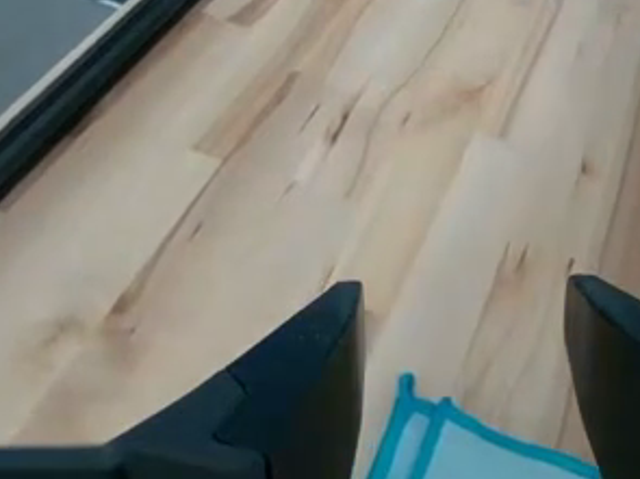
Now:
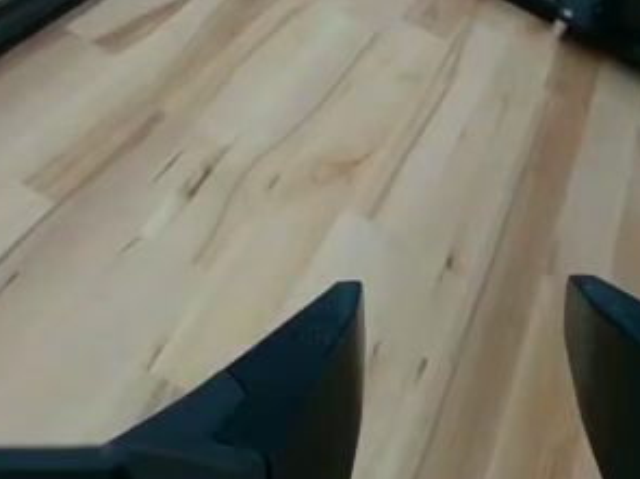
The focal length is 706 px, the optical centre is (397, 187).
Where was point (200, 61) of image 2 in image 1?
[323, 21]
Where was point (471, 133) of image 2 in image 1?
[589, 45]
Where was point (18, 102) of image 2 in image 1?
[176, 82]
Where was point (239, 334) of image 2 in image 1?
[397, 254]
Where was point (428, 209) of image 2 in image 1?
[556, 122]
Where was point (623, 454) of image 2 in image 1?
on the gripper
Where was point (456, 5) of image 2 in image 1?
out of view
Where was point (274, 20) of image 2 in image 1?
out of view
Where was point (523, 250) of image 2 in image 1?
out of view
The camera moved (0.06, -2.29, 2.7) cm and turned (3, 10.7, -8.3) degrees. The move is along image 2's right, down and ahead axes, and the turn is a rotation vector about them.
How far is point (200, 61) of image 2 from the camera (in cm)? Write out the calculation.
Match in image 1: (323, 21)
Lens distortion: small
Without the rotation = (323, 21) rotated by (-3, -10.7, 8.3) degrees = (211, 36)
Disparity in y = 36 - 61 = -25 px
Pixels from centre = 36 - 187 = -151 px
Depth = (focal length * move down - pixels from centre * move ahead) / disparity = (706 * (-2.29) - (-151) * 2.7) / (-25) = (-1616.74 - (-407.7)) / (-25) = -1209.04 / (-25) = 48.4 cm
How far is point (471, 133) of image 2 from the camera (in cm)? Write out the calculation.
Match in image 1: (589, 45)
Lens distortion: small
Without the rotation = (589, 45) rotated by (-3, -10.7, 8.3) degrees = (467, 106)
Disparity in y = 106 - 133 = -27 px
Pixels from centre = 106 - 187 = -81 px
Depth = (focal length * move down - pixels from centre * move ahead) / disparity = (706 * (-2.29) - (-81) * 2.7) / (-27) = (-1616.74 - (-218.7)) / (-27) = -1398.04 / (-27) = 51.8 cm
